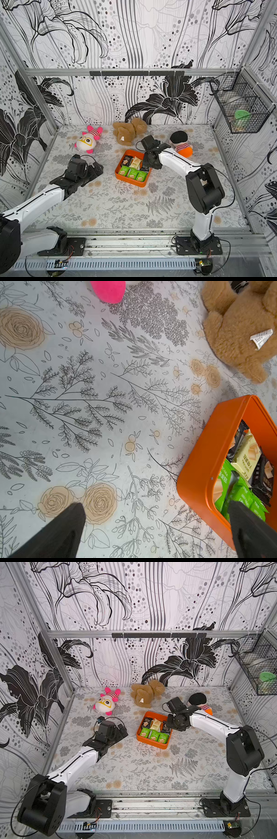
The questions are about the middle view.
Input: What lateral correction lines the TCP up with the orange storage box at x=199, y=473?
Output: Right: 6.0 centimetres
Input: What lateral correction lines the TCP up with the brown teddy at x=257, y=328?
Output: Right: 15.9 centimetres
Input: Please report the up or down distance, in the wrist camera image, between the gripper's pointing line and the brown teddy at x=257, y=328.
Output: Up: 9.7 centimetres
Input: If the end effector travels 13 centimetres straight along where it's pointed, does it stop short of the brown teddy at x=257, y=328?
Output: Yes
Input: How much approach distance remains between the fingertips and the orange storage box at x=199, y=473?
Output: 8.9 centimetres
